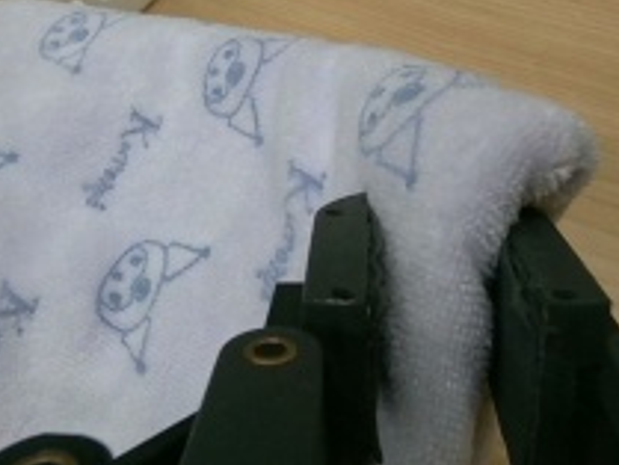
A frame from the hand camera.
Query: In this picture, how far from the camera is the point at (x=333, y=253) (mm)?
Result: Around 80 mm.
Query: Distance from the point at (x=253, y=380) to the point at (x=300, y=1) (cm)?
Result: Roughly 22.2 cm.
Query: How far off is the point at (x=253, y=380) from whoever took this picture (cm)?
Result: 6.4 cm or so.
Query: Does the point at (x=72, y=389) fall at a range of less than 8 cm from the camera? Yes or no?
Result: No
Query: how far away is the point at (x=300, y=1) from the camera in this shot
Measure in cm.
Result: It's about 25.8 cm away.
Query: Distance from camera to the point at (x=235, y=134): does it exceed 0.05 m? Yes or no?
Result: Yes
